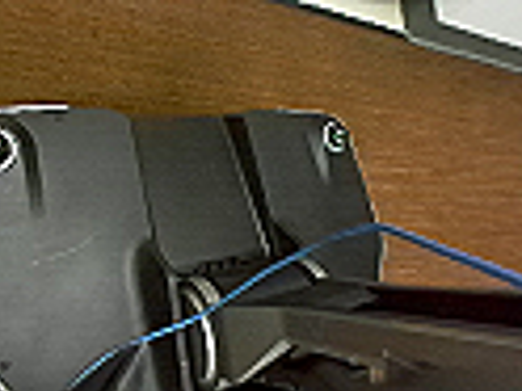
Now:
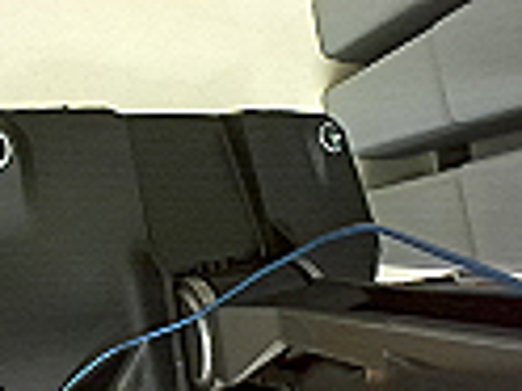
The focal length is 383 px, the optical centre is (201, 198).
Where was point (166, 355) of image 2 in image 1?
[169, 355]
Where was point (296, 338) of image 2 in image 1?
[300, 338]
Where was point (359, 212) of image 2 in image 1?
[363, 212]
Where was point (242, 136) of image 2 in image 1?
[246, 137]
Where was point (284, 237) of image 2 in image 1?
[288, 237]
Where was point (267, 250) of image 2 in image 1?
[271, 250]
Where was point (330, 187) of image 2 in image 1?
[334, 187]
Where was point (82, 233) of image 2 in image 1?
[86, 232]
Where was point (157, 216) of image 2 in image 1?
[161, 216]
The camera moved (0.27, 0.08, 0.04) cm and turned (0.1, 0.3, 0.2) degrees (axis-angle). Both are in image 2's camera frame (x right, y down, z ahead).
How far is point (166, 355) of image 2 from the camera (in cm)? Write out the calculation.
In image 1: (169, 355)
Lens distortion: small
Without the rotation = (169, 355) rotated by (-0.1, -0.3, -0.2) degrees = (168, 356)
Disparity in x = 168 - 166 = 2 px, too small to triangulate
Depth by eye ≈ 42.8 cm
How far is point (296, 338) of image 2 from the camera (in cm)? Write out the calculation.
In image 1: (300, 338)
Lens distortion: small
Without the rotation = (300, 338) rotated by (-0.1, -0.3, -0.2) degrees = (298, 338)
Disparity in x = 298 - 296 = 2 px, too small to triangulate
Depth by eye ≈ 31.0 cm
